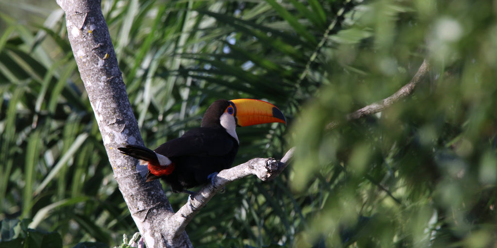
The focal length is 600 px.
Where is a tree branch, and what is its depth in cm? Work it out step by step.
Location: (225, 178)
Edge pixels: (168, 221), (294, 148)
Apparent size = sqrt((294 - 168)**2 + (221 - 148)**2) = 146 px
Real size ~ 50.5 cm
Distance from the camera = focal length * real size / apparent size = 600 * 50.5 / 146 = 207.5 cm
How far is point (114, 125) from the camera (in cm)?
236.1
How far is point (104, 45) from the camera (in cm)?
240.0
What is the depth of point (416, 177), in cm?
137.2
